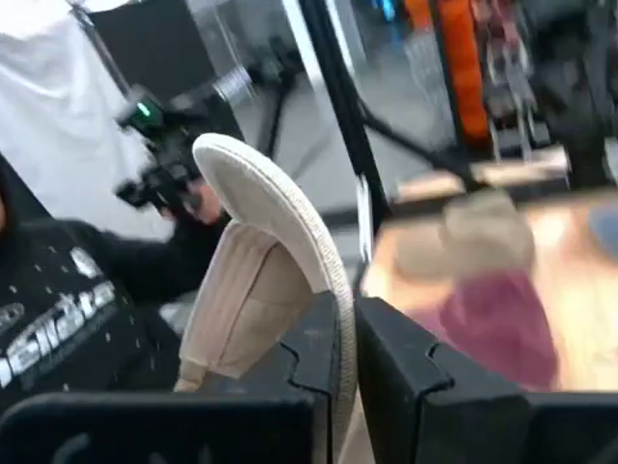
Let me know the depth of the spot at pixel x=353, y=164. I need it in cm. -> 79.4 centimetres.
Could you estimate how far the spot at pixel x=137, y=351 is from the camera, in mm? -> 821 millimetres.
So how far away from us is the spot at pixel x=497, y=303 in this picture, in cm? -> 53.5 centimetres.
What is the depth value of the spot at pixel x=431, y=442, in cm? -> 5.6 centimetres.
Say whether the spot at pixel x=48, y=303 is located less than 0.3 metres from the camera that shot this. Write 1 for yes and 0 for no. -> 0
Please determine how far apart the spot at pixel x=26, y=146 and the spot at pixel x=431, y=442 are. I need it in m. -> 2.167 metres.
